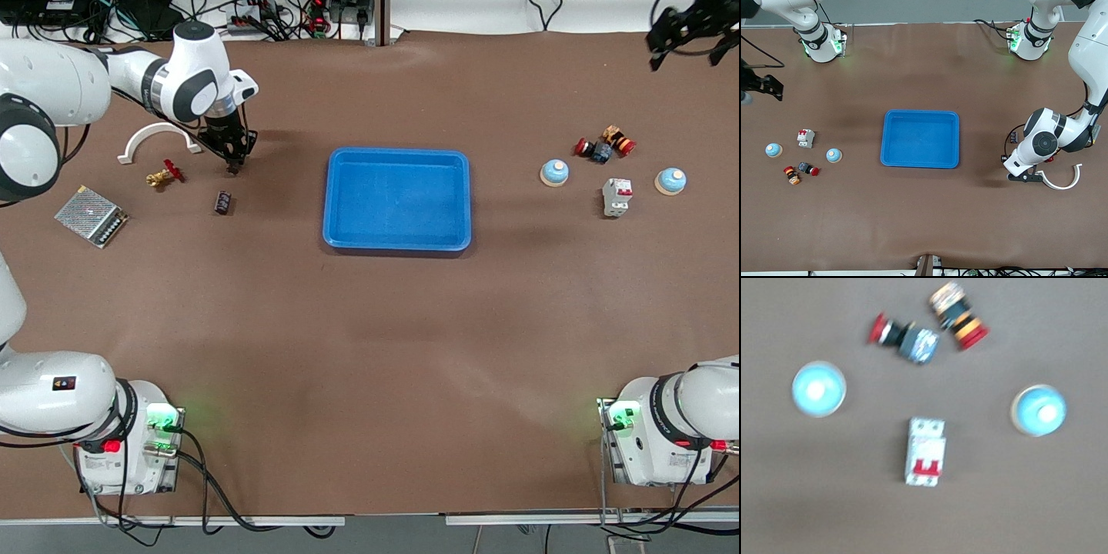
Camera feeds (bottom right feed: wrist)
camera-to-point <816, 486> distance (centimeters) = 55.5
point <803, 483> z distance from camera (centimeters) = 55.3
range point <889, 345> to point <958, 454> (centimeters) = 16.5
point <889, 345> observed depth (centimeters) = 52.4
point <793, 412> distance from lens (centimeters) = 54.3
